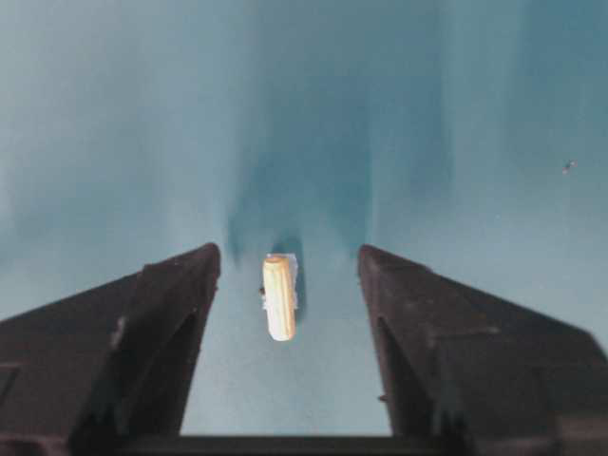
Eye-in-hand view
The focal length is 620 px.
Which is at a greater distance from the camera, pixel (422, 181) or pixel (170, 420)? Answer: pixel (422, 181)
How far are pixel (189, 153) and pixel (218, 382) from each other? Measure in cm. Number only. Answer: 6
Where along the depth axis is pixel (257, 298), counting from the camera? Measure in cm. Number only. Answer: 16
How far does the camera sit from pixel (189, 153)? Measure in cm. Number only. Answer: 15
